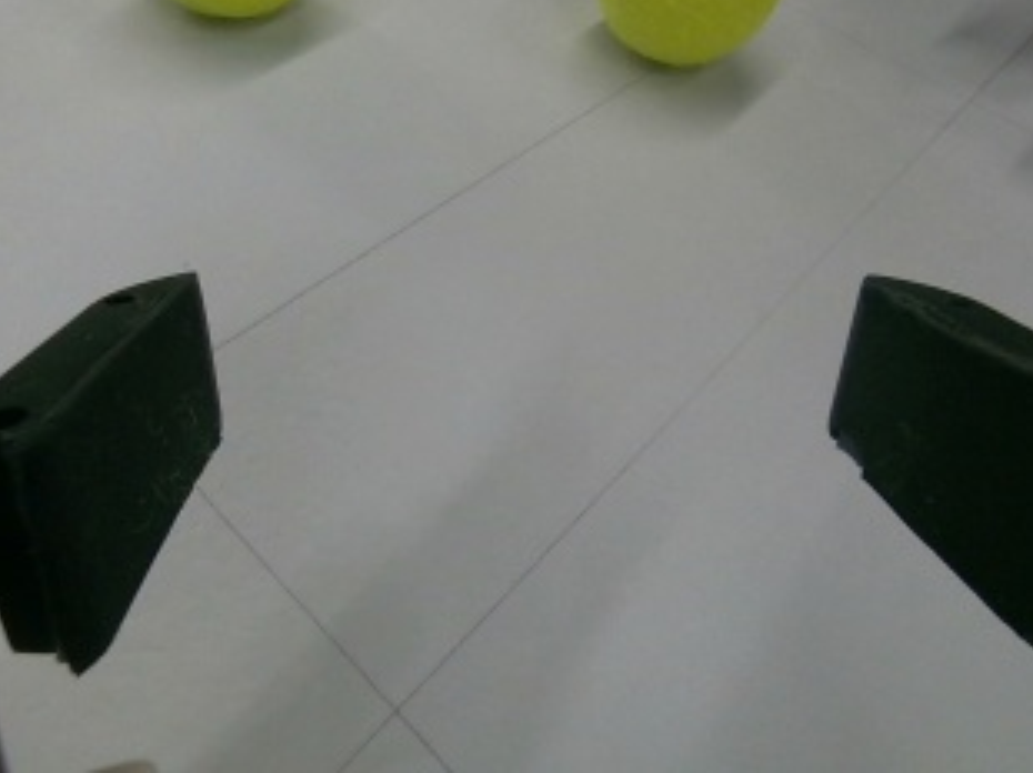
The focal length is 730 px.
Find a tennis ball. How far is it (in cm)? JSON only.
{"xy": [684, 14], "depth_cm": 23.5}
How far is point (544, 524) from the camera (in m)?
0.162
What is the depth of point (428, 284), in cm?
19.8
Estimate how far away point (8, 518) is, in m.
0.064
